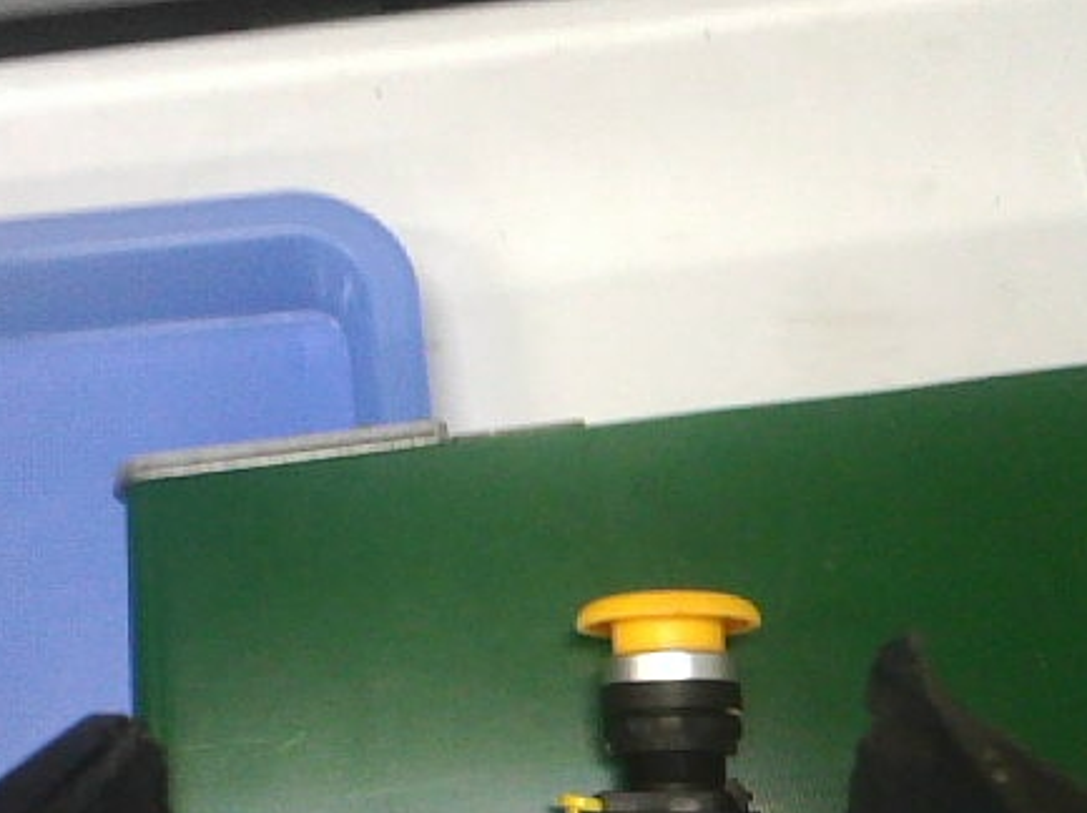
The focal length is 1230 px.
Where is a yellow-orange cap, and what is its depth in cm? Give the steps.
Position in the image: (646, 621)
Edge pixels: (576, 626), (759, 617)
Size in pixels = √((759 − 576)² + (626 − 617)²) = 183 px
Physical size ≈ 3.9 cm
Distance from the camera = focal length × physical size ÷ size in pixels = 1230 × 3.9 ÷ 183 = 26.2 cm
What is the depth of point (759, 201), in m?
0.383
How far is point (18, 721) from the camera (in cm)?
33.2
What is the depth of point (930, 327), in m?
0.368
